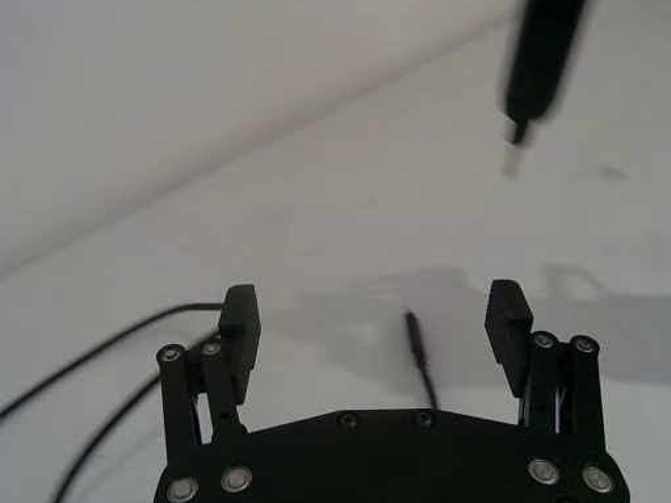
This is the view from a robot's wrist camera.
depth of the spot at pixel (338,26)
In centimetres, please. Use a full sentence.
In this image, the depth of the spot at pixel (338,26) is roughly 53.4 centimeters.
What is the depth value of the spot at pixel (422,143) in centimetres? Use a full sentence.
The spot at pixel (422,143) is at a depth of 51.2 centimeters.
Estimate, in the real 3D scene, the distance from the spot at pixel (428,109) to the spot at pixel (338,26). In centimetres, please. Use a full sentence.
The real-world distance between the spot at pixel (428,109) and the spot at pixel (338,26) is approximately 12.8 centimeters.
